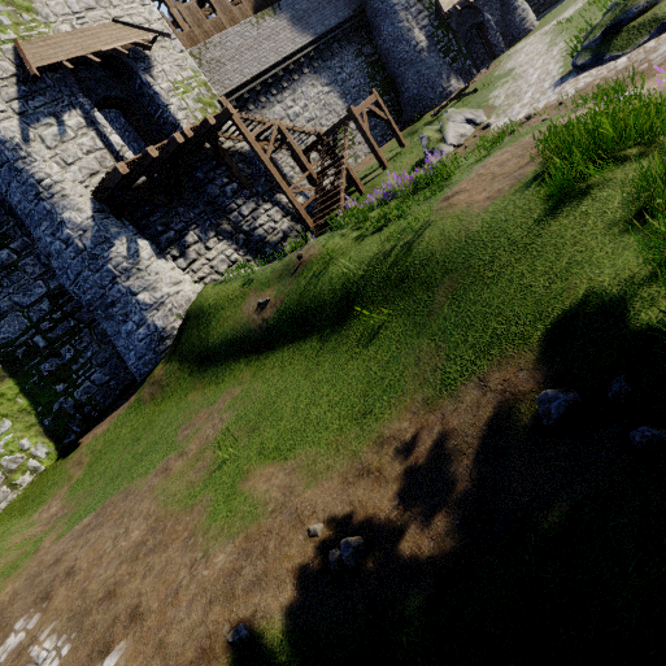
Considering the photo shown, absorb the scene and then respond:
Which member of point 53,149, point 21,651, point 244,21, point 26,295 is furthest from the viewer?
point 244,21

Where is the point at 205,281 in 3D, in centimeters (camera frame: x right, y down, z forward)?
(-492, -200, 1561)

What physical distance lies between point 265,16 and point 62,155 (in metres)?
16.5

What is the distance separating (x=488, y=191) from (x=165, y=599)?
804 centimetres

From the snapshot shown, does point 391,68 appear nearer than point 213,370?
No

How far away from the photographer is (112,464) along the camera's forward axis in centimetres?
1118

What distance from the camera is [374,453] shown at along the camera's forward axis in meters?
5.30

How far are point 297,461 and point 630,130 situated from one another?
6315 millimetres

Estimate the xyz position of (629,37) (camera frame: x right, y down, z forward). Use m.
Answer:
(8.64, -8.70, 12.74)

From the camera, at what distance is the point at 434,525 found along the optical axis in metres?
3.92

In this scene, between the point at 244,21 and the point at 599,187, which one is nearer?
the point at 599,187

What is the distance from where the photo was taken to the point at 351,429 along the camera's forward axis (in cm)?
607

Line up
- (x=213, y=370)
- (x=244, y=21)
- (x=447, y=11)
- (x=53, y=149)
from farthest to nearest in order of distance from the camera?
1. (x=447, y=11)
2. (x=244, y=21)
3. (x=53, y=149)
4. (x=213, y=370)

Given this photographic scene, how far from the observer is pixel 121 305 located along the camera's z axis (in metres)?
13.2

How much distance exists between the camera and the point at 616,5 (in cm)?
1369

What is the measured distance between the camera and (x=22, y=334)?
1331 centimetres

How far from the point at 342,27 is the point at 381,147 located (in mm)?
7713

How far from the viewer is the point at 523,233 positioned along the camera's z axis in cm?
565

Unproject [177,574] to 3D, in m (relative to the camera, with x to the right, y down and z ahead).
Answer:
(-2.10, 3.24, 5.51)

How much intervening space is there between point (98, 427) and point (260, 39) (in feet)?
71.6

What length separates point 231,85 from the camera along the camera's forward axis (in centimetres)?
2128

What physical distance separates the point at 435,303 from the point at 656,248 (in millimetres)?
2884

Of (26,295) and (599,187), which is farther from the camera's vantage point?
(26,295)
